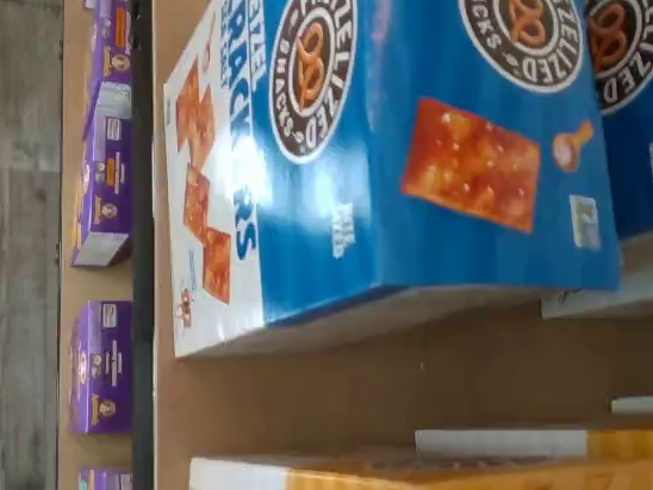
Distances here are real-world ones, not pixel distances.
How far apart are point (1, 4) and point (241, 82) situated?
0.993 metres

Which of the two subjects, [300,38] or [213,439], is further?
[213,439]

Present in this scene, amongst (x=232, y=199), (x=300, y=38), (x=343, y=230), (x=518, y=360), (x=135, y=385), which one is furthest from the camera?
(x=518, y=360)

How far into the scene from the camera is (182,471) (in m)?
0.333

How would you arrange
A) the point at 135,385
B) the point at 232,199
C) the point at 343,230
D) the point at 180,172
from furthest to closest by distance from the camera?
1. the point at 135,385
2. the point at 180,172
3. the point at 232,199
4. the point at 343,230

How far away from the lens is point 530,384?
420 millimetres

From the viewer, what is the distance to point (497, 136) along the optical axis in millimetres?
172

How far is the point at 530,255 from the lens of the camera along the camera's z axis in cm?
16.9

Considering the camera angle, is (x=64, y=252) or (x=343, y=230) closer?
(x=343, y=230)

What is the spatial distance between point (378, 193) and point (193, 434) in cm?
21.6

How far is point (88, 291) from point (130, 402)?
25.3 centimetres

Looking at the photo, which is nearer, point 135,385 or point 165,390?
point 165,390

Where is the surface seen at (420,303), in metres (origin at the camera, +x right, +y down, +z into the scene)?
(0.026, 0.016, 0.196)

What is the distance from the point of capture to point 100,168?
80.8 cm

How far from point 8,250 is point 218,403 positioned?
2.513ft

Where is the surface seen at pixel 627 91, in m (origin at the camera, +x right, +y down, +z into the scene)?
(0.103, -0.053, 0.248)

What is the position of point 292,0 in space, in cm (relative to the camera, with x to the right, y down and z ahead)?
(-1.0, -7.3, 21.8)

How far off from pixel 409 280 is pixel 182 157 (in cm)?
19.2

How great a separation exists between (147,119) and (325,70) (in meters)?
0.226

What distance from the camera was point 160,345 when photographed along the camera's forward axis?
1.127ft

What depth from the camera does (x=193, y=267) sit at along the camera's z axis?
0.308 metres

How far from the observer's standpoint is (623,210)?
0.247 metres

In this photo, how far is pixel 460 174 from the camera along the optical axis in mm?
166
